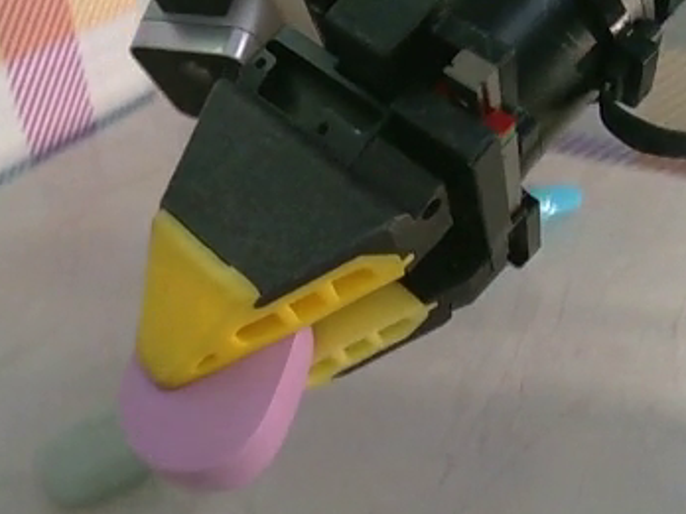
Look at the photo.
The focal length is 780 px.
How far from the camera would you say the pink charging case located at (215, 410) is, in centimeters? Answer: 17.7
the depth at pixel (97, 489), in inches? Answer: 14.0
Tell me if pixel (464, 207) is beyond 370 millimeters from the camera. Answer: No.
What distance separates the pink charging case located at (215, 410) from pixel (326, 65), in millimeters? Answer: 85
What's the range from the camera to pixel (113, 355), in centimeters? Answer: 44.8
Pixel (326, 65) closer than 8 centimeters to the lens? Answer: No.
